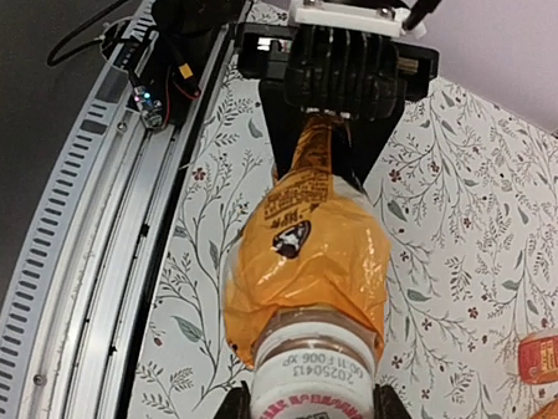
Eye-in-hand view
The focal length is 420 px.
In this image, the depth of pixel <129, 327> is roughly 37cm.
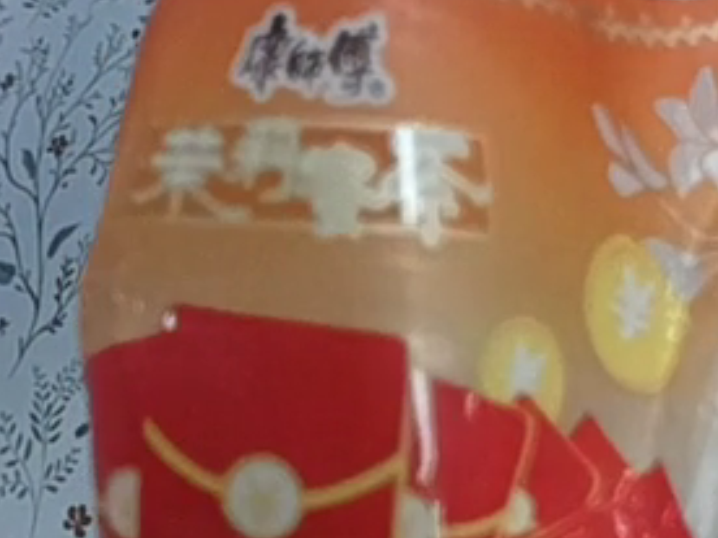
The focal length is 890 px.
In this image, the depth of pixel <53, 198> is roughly 52cm.
